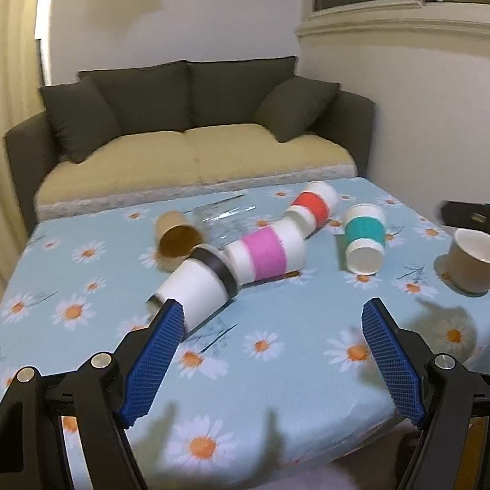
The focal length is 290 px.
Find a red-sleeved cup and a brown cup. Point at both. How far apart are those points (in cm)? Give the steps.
Red-sleeved cup: pixel (311, 209), depth ≈ 45.9 cm
Brown cup: pixel (178, 235), depth ≈ 38.2 cm
Offset in the image plane ≈ 19.4 cm
Depth offset = 45.9 − 38.2 = 7.7 cm
Total distance = √(offset in the image plane² + depth offset²) = √(19.4² + 7.7²) = 20.9 cm
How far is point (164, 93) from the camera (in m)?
1.151
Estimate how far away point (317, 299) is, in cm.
35.7
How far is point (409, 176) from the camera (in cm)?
92.9
